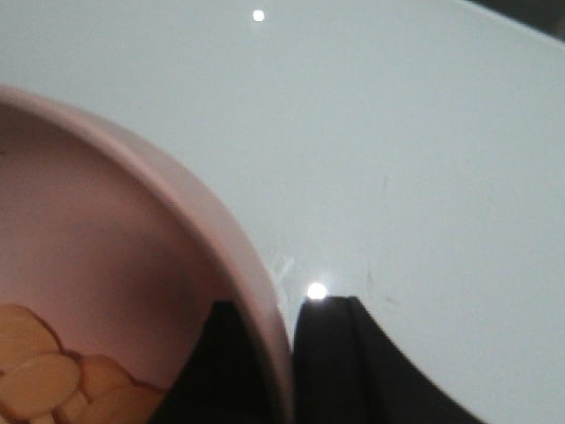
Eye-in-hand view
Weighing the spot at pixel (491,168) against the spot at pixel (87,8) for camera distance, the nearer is the spot at pixel (491,168).
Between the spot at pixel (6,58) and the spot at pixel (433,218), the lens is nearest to the spot at pixel (433,218).
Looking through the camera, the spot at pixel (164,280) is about 6 inches away.
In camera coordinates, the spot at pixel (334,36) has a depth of 23 inches.
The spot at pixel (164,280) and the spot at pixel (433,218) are 13 inches apart.
